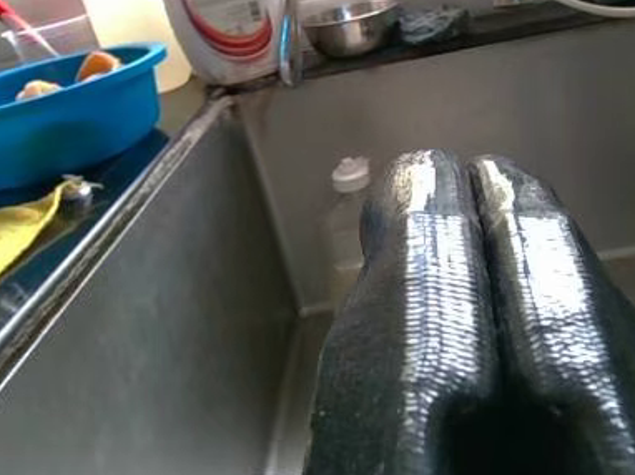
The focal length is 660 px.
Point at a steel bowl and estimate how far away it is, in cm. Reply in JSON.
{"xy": [353, 30], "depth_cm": 53.7}
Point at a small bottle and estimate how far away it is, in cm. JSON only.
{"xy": [349, 176], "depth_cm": 50.0}
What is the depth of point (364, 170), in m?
0.505
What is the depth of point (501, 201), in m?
0.078
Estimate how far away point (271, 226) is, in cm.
57.4
